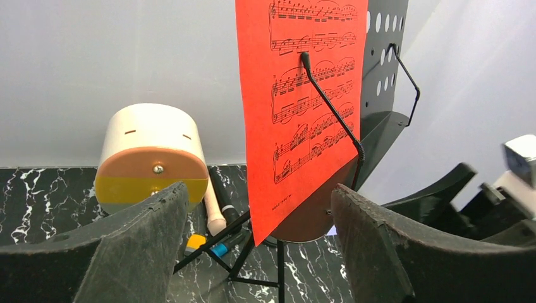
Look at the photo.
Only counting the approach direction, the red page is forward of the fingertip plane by 6.4 cm.
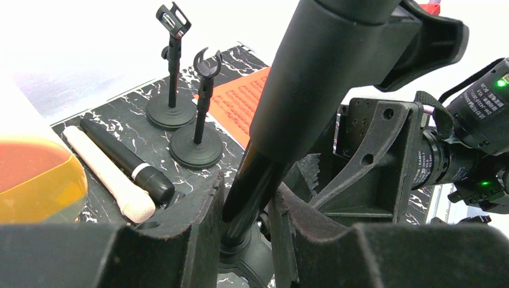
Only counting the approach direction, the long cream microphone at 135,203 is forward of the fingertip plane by 10.7 cm.
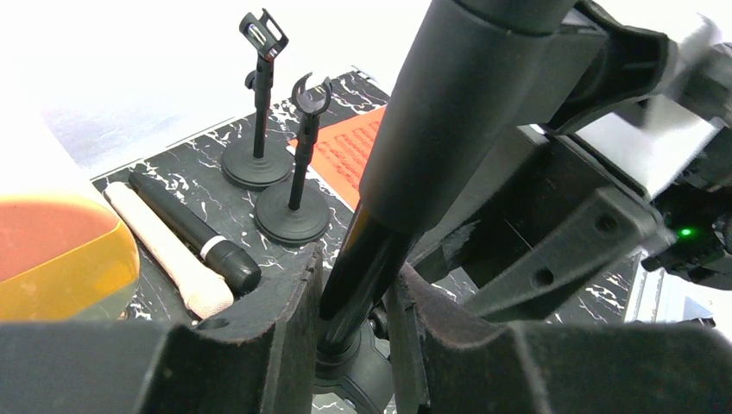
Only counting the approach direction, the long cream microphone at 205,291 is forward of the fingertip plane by 11.1 cm.
